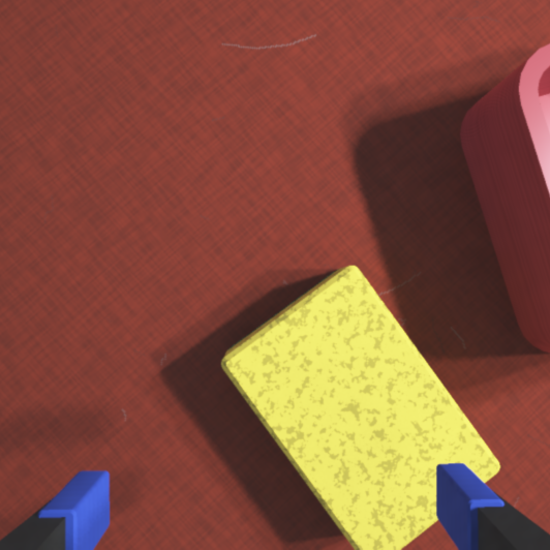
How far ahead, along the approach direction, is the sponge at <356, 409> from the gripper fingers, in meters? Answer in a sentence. Ignoring sideways offset, the sponge at <356, 409> is ahead of the fingertips along the tool axis by 0.072 meters.
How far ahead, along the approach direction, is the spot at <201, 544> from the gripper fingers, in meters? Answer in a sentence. Ignoring sideways offset, the spot at <201, 544> is ahead of the fingertips along the tool axis by 0.100 meters.
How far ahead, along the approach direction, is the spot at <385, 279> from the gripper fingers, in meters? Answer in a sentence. Ignoring sideways offset, the spot at <385, 279> is ahead of the fingertips along the tool axis by 0.106 meters.
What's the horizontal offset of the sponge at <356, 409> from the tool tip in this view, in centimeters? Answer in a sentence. The left-right offset of the sponge at <356, 409> with respect to the end effector is 3.2 centimeters to the right.
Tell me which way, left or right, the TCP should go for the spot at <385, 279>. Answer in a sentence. The spot at <385, 279> lies to the gripper's right.
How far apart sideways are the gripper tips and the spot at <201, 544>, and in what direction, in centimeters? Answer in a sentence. In the left-right direction, the spot at <201, 544> is displaced from the claw by 3.2 centimeters to the left.
